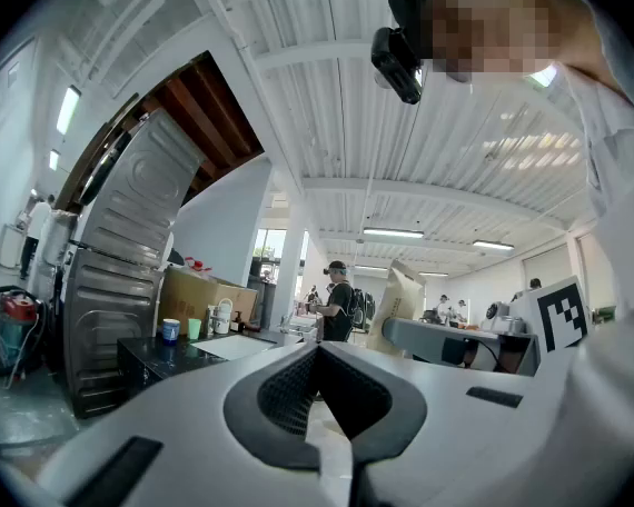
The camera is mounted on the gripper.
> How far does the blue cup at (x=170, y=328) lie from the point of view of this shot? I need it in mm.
about 542 millimetres
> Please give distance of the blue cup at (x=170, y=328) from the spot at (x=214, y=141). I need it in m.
about 1.865 metres
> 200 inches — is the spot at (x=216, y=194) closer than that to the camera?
yes
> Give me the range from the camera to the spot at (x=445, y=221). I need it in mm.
about 2891 millimetres
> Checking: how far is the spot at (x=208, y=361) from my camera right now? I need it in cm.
about 52.3 centimetres
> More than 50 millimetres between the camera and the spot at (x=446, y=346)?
yes
